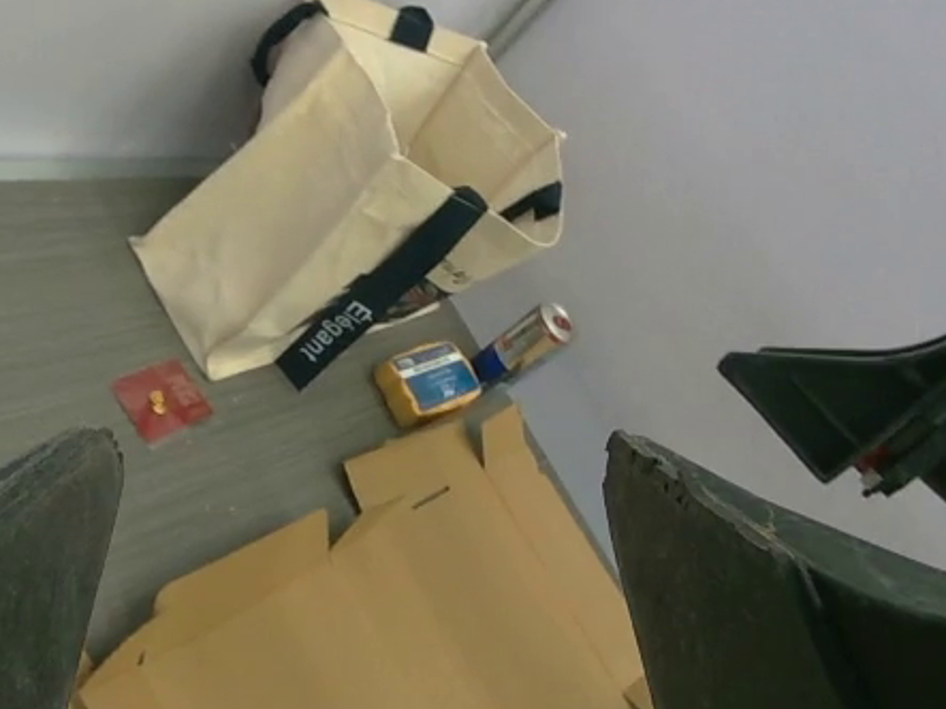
Input: distance the cardboard near (411,686) and the can near (534,336)
Roughly is fine.
Output: About 14 inches
Input: Do you know how wide the tote bag is? Roughly is fine.
Output: About 15 inches
Input: How far does the camera sit from the cardboard near (411,686)? Roughly is fine.
Output: About 26 inches
Input: Distance of the tote bag from the lens? Roughly is fine.
Output: About 24 inches
